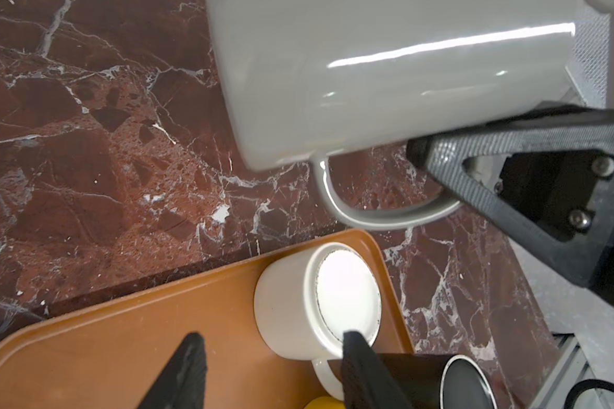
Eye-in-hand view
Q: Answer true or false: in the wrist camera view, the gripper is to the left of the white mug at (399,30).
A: true
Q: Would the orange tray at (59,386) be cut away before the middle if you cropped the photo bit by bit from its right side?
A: no
